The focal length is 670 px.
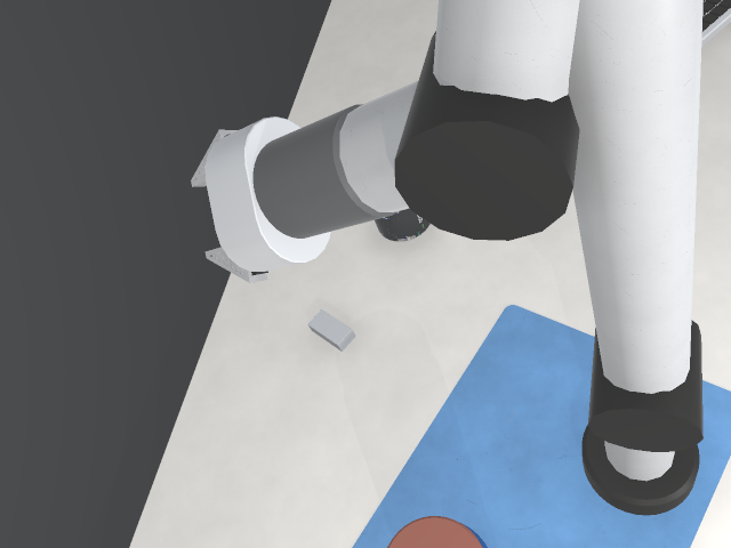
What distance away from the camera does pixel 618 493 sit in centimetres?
57.8

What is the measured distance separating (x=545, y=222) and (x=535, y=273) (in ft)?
1.648

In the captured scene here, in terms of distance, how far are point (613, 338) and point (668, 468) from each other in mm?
238

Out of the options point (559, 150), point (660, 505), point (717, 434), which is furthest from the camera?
point (717, 434)

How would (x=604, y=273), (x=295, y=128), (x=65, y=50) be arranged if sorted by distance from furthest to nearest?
(x=65, y=50) > (x=295, y=128) > (x=604, y=273)

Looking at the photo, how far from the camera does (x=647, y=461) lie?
1.780 ft

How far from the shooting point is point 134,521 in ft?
3.099

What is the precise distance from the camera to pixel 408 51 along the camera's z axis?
1.086 meters

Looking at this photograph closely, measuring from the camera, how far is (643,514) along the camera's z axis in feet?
1.932

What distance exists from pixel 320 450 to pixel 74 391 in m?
0.339

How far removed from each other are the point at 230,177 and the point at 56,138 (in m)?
0.531

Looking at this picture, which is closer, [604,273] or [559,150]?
[559,150]

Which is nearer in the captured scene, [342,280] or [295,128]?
[295,128]

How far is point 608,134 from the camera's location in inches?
10.77

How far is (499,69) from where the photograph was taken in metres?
0.247

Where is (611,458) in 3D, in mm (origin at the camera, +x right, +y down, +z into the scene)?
(213, 160, 583)

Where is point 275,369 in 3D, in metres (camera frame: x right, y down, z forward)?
(-0.107, 0.113, 0.800)

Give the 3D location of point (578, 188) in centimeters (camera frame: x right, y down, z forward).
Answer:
(10.1, -4.0, 32.0)

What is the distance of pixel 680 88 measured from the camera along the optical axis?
25.9 cm

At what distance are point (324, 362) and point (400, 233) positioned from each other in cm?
18.7

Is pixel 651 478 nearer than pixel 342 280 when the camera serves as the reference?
Yes

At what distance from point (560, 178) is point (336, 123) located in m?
0.120

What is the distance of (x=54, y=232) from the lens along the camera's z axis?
808mm
